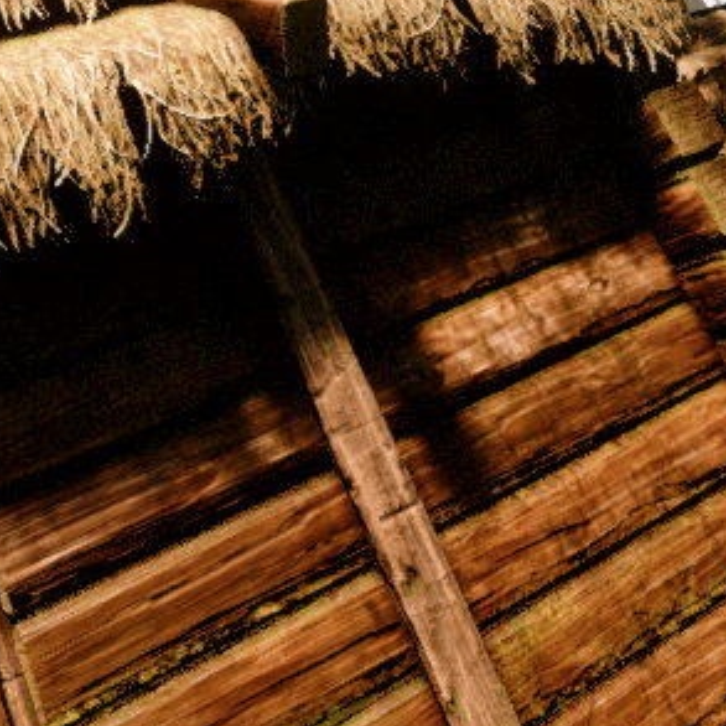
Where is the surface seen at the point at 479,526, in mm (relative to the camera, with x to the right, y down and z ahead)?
(408, 583, 3268)

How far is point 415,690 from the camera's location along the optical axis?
3076 mm

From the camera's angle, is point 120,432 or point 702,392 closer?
point 120,432

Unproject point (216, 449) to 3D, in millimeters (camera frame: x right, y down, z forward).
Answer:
(-541, 295, 2900)

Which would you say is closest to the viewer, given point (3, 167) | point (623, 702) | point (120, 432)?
point (3, 167)

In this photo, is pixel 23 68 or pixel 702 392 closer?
pixel 23 68

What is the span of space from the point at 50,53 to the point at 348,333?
1550mm

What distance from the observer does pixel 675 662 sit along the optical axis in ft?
11.5

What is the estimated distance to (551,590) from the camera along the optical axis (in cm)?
337

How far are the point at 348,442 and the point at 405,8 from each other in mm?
1712

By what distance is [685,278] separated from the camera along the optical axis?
12.6 feet

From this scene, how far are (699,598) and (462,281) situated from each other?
1539mm

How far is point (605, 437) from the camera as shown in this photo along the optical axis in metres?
3.57

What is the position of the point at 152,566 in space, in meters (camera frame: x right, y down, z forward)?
(-0.73, 0.67, 2.77)

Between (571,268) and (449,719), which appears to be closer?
(449,719)

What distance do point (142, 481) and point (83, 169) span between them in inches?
43.2

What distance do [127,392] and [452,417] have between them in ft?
4.24

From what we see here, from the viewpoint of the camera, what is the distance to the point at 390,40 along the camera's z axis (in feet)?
9.90

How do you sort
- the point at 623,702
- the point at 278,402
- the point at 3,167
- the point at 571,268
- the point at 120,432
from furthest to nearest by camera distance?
the point at 571,268
the point at 623,702
the point at 278,402
the point at 120,432
the point at 3,167

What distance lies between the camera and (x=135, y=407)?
2.79 metres

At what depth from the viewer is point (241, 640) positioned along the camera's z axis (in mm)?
2872

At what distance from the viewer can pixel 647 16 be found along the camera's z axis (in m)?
3.56

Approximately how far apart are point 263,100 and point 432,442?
4.80ft
